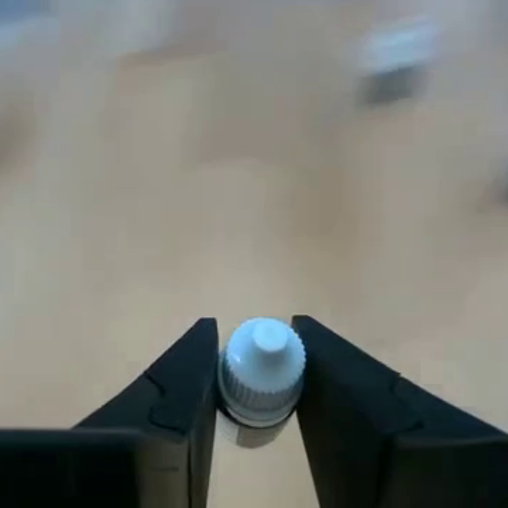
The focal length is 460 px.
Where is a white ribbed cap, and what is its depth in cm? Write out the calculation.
Pixel: (260, 402)
Opposite edges: (261, 318), (261, 428)
Apparent size = 428 - 318 = 110 px
True size ~ 2.2 cm
Distance from the camera = focal length * true size / apparent size = 460 * 2.2 / 110 = 9.2 cm
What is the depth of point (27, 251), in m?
0.301
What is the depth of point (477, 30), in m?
0.297
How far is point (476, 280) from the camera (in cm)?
22.8
